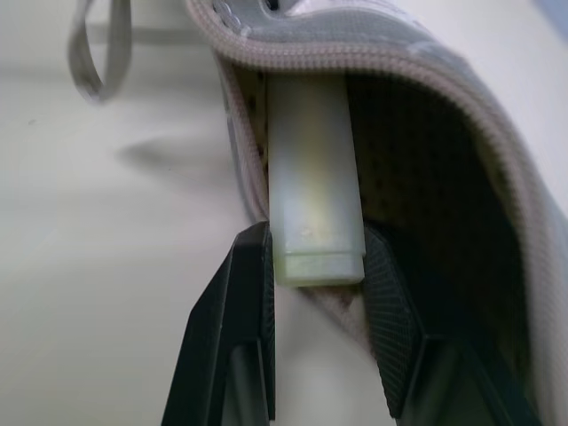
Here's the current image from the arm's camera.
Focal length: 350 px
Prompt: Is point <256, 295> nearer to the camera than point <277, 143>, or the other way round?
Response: point <256, 295>

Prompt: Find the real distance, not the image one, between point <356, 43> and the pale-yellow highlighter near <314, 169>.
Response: 3.3 cm

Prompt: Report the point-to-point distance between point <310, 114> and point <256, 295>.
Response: 5.0 cm

